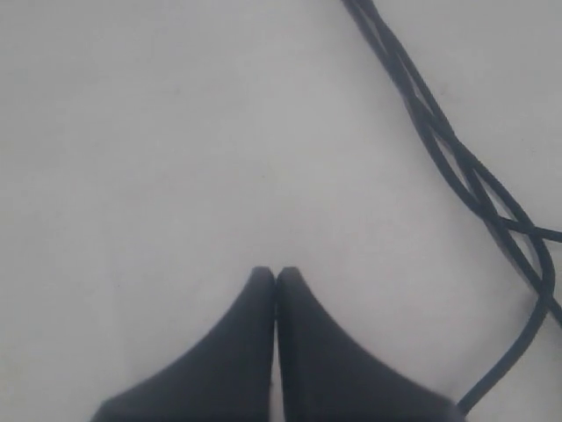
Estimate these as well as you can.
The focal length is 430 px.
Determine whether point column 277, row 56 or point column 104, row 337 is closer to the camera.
point column 104, row 337
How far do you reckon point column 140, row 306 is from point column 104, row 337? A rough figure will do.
3 centimetres
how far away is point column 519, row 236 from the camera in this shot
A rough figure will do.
30 centimetres
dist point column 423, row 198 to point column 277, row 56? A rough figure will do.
17 centimetres
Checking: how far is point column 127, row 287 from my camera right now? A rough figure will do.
29 centimetres
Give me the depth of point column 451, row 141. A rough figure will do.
32 centimetres
